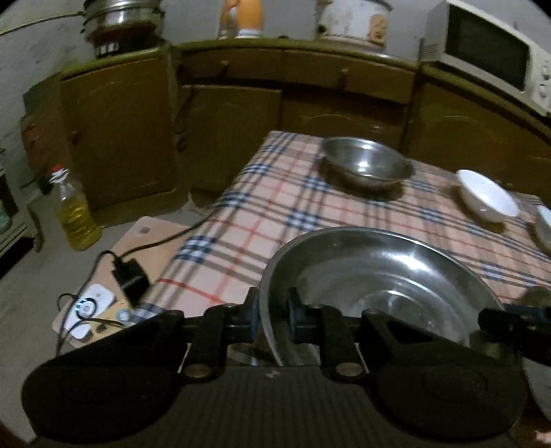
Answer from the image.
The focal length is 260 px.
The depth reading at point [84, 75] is 552 mm.
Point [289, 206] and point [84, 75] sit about 841 mm from each other.
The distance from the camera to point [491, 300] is 151 mm.
